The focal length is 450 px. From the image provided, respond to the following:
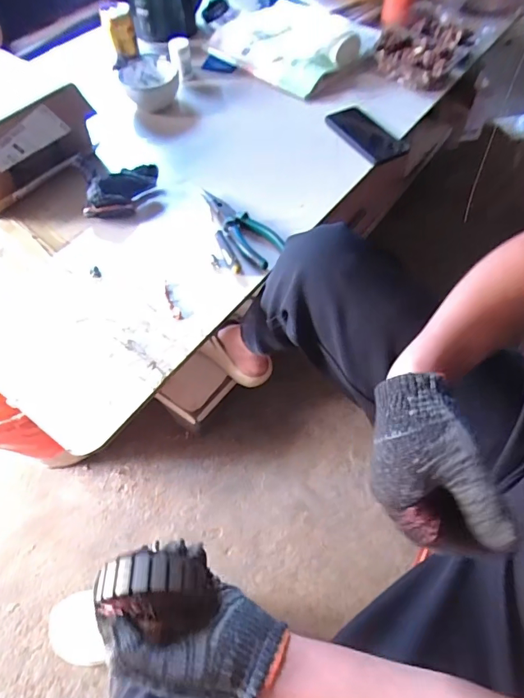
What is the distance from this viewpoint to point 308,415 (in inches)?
39.23

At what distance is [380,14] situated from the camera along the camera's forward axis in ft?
3.43

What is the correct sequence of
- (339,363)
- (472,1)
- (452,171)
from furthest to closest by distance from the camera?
(452,171) → (472,1) → (339,363)

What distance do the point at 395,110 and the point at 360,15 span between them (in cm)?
31.2

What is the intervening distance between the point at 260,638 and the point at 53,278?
51.9 centimetres

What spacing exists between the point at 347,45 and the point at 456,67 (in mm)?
229

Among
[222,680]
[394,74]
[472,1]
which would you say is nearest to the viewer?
[222,680]

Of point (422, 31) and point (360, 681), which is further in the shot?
point (422, 31)

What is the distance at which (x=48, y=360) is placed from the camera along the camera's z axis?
0.56 meters

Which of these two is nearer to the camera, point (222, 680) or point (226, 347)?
point (222, 680)

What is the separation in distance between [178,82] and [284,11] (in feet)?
1.03

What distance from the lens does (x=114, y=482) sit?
90.9 centimetres

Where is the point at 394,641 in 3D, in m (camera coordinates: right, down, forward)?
(0.121, 0.267, 0.409)

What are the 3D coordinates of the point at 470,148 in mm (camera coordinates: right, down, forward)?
(699, -673, 1499)

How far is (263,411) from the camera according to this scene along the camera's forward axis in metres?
1.01

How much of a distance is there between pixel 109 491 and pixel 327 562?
44.8 centimetres

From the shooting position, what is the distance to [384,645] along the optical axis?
408 millimetres

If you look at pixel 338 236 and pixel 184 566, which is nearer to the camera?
pixel 184 566

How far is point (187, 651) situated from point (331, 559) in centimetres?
59.5

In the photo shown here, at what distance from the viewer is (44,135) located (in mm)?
648

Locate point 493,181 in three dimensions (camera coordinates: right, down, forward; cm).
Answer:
(80.5, -58.2, 155.9)

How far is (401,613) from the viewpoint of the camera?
42.3 cm

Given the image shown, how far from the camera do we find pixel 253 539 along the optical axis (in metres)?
0.86
